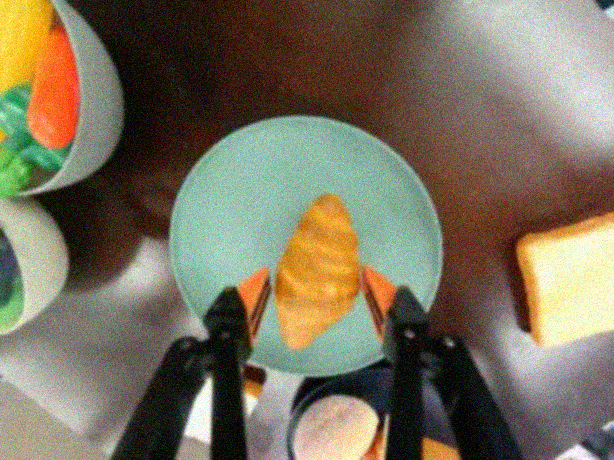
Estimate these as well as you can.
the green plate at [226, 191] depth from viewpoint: 20.7 cm
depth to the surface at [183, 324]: 27.1 cm
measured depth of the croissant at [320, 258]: 16.2 cm
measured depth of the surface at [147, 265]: 25.8 cm
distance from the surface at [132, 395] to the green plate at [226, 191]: 32.9 cm
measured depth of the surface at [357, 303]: 22.9 cm
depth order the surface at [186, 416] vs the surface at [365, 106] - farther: The surface at [365, 106]
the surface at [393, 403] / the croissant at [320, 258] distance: 9.2 cm
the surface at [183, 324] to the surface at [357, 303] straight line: 20.7 cm
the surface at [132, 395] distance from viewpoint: 31.0 cm
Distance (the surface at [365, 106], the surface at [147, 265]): 28.1 cm
